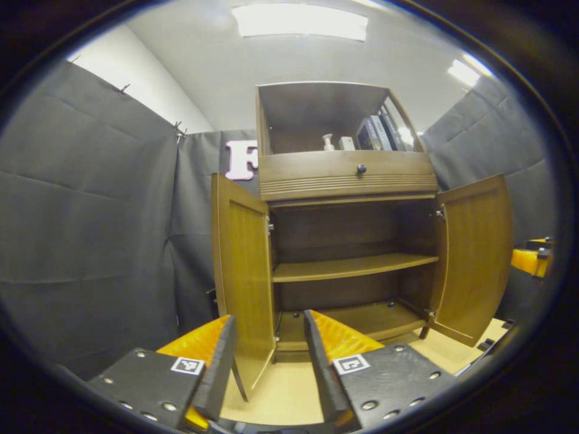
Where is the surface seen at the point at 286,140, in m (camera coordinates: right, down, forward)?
(-0.006, -0.480, 0.986)

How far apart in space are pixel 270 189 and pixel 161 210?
2.567ft

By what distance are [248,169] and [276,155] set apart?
0.725m

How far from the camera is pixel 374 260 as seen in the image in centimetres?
66.3

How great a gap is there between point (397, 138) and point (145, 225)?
1.301m

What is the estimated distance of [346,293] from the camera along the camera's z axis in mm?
844

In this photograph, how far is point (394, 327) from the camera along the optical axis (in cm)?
52.9

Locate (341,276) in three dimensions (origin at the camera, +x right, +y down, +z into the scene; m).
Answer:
(0.150, 0.191, 0.512)

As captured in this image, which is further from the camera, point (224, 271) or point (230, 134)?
point (230, 134)

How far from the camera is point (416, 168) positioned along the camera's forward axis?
0.533m

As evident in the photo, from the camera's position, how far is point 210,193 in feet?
3.757

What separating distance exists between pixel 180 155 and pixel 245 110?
6.352 ft

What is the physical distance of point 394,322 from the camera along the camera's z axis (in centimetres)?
57.1

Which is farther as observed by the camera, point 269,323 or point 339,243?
point 339,243

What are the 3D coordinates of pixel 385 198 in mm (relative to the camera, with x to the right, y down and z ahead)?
(295, -63, 536)

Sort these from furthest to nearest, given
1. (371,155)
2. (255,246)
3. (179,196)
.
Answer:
(179,196) > (371,155) > (255,246)

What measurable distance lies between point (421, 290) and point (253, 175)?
47.23 inches

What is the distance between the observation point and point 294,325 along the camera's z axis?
66.0 cm

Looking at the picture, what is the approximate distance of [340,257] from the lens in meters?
0.830

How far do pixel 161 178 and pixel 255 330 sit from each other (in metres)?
1.099

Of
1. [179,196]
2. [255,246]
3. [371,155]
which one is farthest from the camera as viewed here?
[179,196]

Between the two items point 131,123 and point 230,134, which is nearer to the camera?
point 131,123

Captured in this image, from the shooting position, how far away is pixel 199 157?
1208 millimetres
